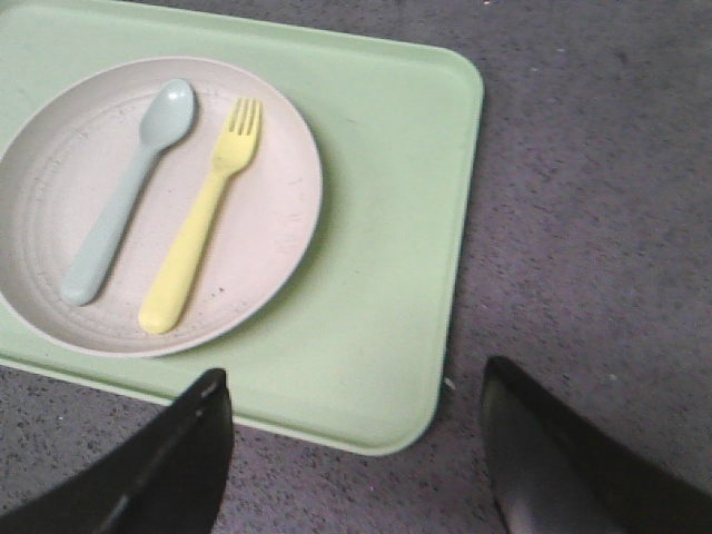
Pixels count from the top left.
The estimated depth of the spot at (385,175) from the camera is 351 mm.
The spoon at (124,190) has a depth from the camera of 340 mm.
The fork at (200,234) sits 329 mm from the camera.
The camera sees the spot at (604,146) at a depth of 356 mm.
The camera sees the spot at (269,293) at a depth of 305 mm.
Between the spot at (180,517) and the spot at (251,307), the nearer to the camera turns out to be the spot at (180,517).
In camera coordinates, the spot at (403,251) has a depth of 329 mm.
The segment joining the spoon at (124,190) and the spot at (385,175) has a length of 163 mm.
